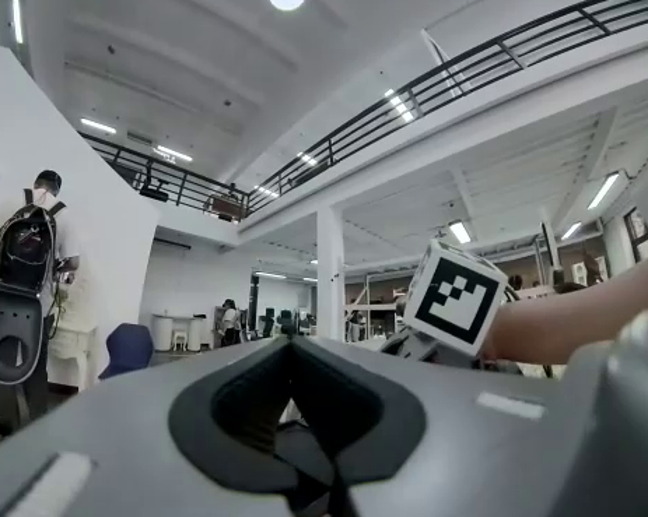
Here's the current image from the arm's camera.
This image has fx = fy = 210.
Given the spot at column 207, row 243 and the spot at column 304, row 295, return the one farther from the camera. The spot at column 304, row 295
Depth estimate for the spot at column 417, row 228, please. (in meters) 3.94 metres
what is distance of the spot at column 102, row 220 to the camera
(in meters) 1.43 metres
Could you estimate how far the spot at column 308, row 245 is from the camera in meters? 5.14 metres
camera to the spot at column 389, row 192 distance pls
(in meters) 2.28 metres
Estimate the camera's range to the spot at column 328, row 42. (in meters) 3.25 metres
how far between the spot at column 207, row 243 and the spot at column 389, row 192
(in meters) 4.41 metres
